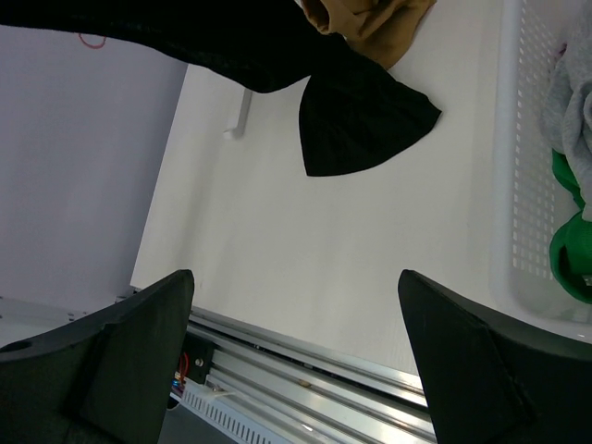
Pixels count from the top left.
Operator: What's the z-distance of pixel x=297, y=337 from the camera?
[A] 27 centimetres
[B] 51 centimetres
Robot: [B]
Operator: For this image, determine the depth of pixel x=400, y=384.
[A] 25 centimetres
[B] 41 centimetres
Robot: [B]
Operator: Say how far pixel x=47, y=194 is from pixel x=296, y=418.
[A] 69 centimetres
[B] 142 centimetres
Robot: [A]
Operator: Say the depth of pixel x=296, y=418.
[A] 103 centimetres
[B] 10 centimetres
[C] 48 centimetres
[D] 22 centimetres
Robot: [C]
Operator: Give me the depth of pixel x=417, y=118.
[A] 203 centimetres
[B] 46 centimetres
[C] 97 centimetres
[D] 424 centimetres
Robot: [B]
